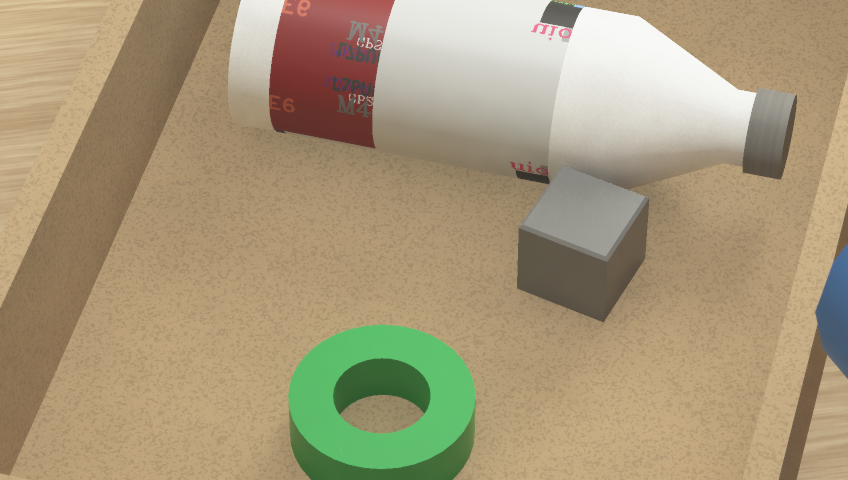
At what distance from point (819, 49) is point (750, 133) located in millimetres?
99

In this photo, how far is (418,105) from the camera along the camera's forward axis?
1174 millimetres

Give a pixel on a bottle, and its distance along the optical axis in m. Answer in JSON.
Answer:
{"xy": [499, 88], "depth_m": 1.166}

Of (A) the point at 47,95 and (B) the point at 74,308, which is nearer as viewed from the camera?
(B) the point at 74,308

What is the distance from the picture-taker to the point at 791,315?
107.2 cm

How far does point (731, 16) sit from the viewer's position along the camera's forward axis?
4.153 feet

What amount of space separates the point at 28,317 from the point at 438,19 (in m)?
0.180

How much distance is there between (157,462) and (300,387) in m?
0.053

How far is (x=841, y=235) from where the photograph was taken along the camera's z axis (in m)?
1.105

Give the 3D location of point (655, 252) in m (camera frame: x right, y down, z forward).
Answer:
(0.080, 0.004, 1.187)

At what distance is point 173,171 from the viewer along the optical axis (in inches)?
47.75

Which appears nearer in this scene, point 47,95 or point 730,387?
point 730,387

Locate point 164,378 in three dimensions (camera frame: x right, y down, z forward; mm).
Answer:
(-87, 47, 1148)

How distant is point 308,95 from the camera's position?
1183 millimetres

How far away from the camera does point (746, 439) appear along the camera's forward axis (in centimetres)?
113.1

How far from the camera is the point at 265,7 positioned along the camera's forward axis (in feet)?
3.879

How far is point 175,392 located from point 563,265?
5.41 inches
